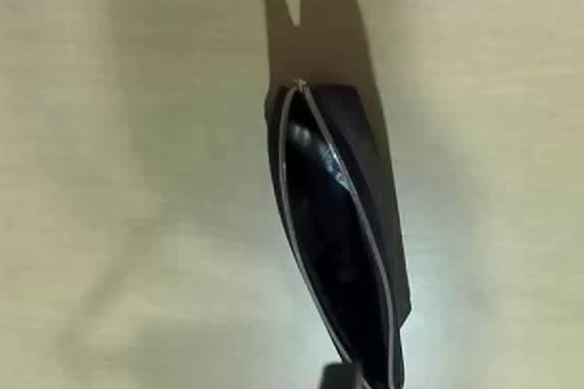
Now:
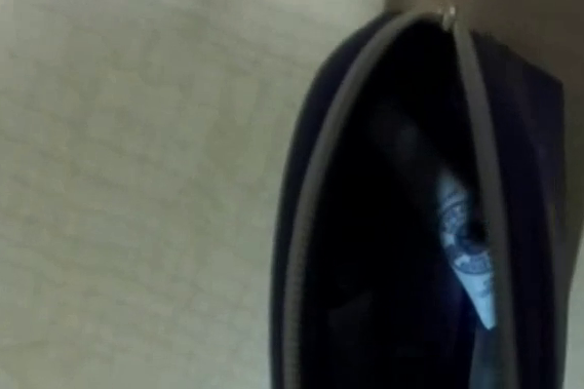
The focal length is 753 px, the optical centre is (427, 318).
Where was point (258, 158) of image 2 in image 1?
[236, 171]
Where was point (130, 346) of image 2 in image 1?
[202, 279]
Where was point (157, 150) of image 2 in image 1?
[187, 182]
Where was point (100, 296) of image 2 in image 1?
[179, 259]
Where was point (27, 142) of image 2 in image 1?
[124, 197]
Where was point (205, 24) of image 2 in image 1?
[193, 119]
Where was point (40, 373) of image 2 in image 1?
[160, 307]
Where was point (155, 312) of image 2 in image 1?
[209, 258]
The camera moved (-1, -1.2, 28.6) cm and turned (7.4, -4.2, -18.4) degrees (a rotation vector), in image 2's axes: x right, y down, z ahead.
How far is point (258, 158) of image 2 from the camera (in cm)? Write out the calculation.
Same point in image 1: (236, 171)
Lens distortion: small
Without the rotation = (236, 171) rotated by (-7.4, 4.2, 18.4) degrees = (335, 228)
Disparity in x = 335 − 258 = 77 px
Pixels from centre = 335 − 427 = -92 px
Depth = (focal length × move right − pixels from centre × move ahead) / disparity = (753 × (-1) − (-92) × 28.6) / 77 = (-753 − (-2631.2)) / 77 = 1878.2 / 77 = 24.4 cm
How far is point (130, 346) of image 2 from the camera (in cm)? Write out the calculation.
Same point in image 1: (202, 279)
Lens distortion: small
Without the rotation = (202, 279) rotated by (-7.4, 4.2, 18.4) degrees = (269, 316)
Disparity in x = 269 − 130 = 139 px
Pixels from centre = 269 − 427 = -158 px
Depth = (focal length × move right − pixels from centre × move ahead) / disparity = (753 × (-1) − (-158) × 28.6) / 139 = (-753 − (-4518.8)) / 139 = 3765.8 / 139 = 27.1 cm
